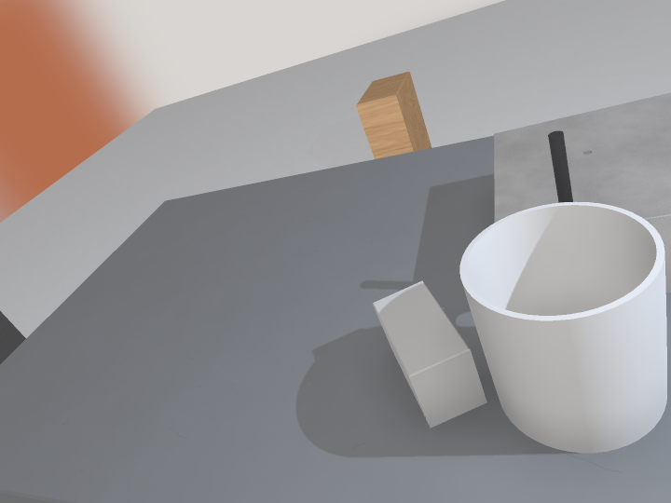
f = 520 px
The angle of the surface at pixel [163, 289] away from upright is 90°.
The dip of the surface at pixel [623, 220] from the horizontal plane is 89°.
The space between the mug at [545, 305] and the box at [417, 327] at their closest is 0.7 centimeters.
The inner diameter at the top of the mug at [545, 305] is 9.1 centimeters.
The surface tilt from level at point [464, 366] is 90°.
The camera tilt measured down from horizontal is 31°.
